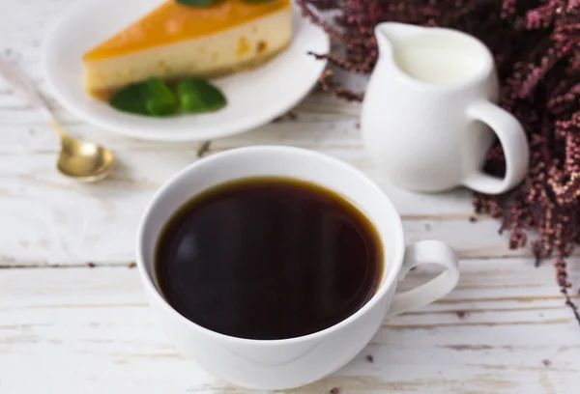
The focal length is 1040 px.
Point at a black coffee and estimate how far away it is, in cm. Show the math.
Location: (268, 259)
Edge pixels: (156, 261), (382, 257)
Apparent size = √((382 − 156)² + (261 − 257)²) = 226 px
Real size ≈ 8.8 cm
Distance = focal length × real size / apparent size = 1040 × 8.8 / 226 = 40.5 cm
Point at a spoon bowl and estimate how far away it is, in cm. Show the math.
Location: (83, 160)
Edge pixels: (59, 154), (111, 167)
Apparent size = √((111 − 59)² + (167 − 154)²) = 54 px
Real size ≈ 2.6 cm
Distance = focal length × real size / apparent size = 1040 × 2.6 / 54 = 50.1 cm
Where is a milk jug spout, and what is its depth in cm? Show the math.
Location: (393, 35)
Edge pixels: (377, 41), (422, 27)
Apparent size = √((422 − 377)² + (41 − 27)²) = 47 px
Real size ≈ 2.2 cm
Distance = focal length × real size / apparent size = 1040 × 2.2 / 47 = 48.7 cm
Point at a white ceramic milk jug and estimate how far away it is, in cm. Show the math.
Location: (438, 111)
Edge pixels: (382, 24), (490, 192)
Apparent size = √((490 − 382)² + (192 − 24)²) = 200 px
Real size ≈ 8.9 cm
Distance = focal length × real size / apparent size = 1040 × 8.9 / 200 = 46.3 cm
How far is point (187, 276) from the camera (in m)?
0.397
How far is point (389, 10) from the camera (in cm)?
51.5
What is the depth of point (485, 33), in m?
0.509
